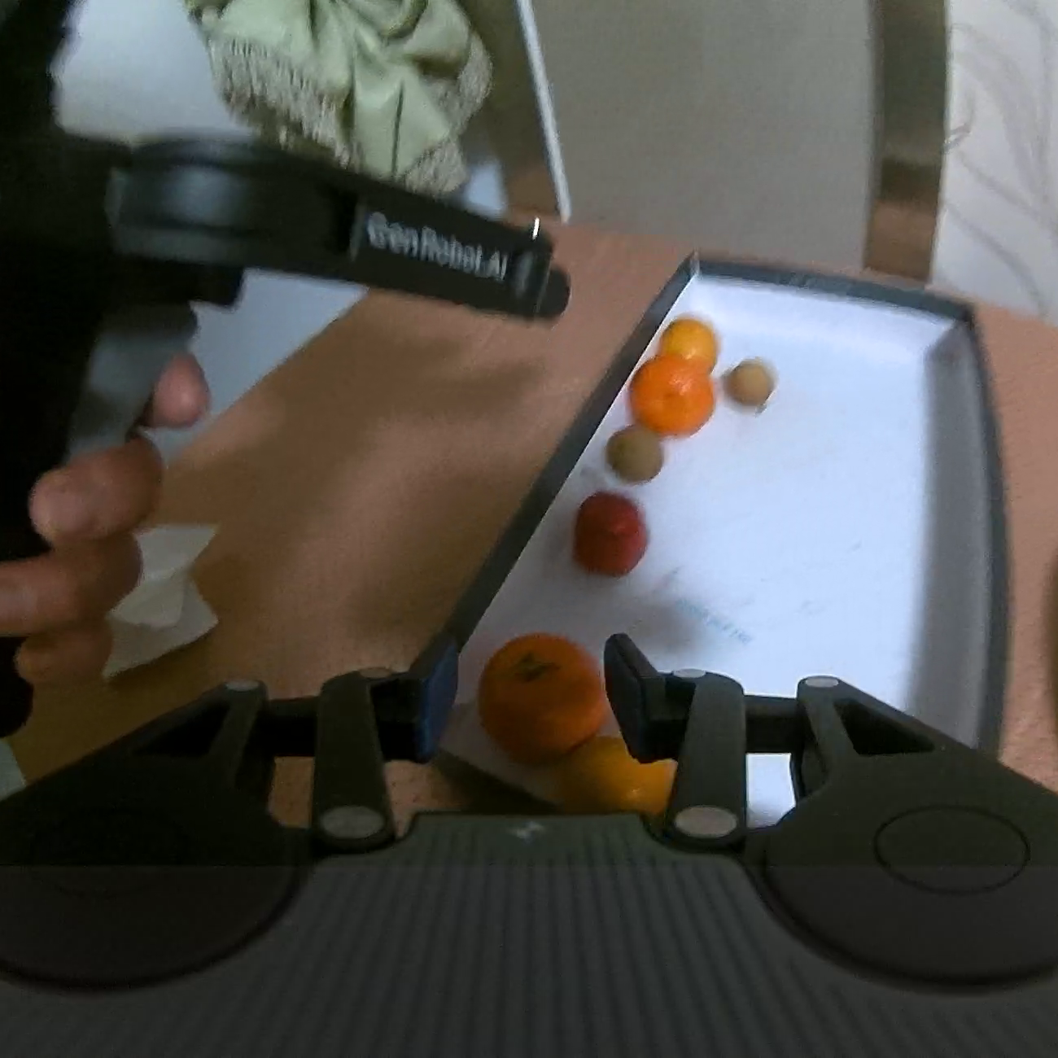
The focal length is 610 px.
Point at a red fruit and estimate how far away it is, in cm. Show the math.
Location: (609, 523)
Edges: (609, 575), (612, 493)
Size in pixels = sqrt((612 - 609)^2 + (575 - 493)^2) = 82 px
Actual size: about 3.1 cm
Depth = focal length * actual size / size in pixels = 610 * 3.1 / 82 = 23.1 cm
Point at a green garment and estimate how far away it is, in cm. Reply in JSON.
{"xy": [378, 86], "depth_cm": 39.6}
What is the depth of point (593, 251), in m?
0.440
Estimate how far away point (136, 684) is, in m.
0.237
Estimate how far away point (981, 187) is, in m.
0.341
